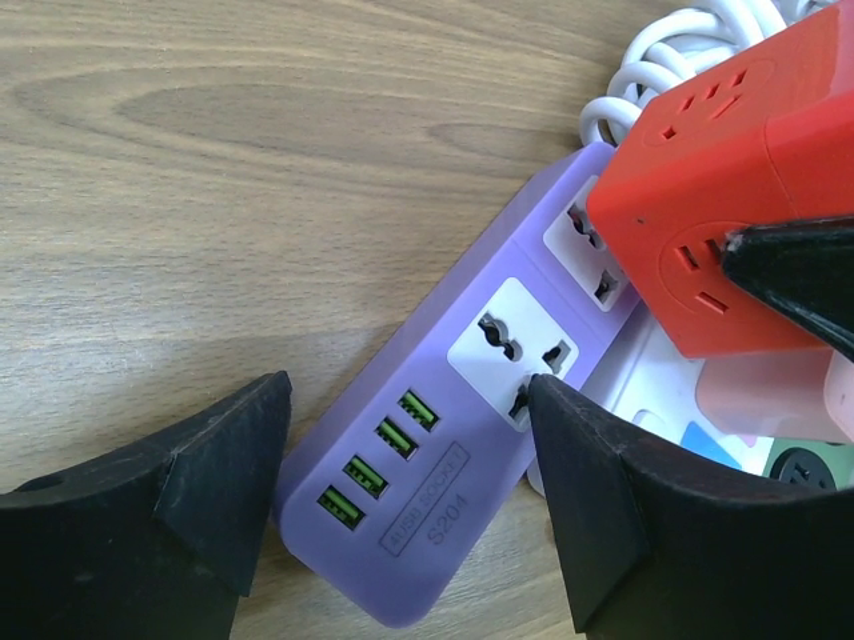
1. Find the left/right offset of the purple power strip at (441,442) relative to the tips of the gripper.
For the purple power strip at (441,442): 8 mm right.
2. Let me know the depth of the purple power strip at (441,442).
The camera is 139 mm from the purple power strip at (441,442).
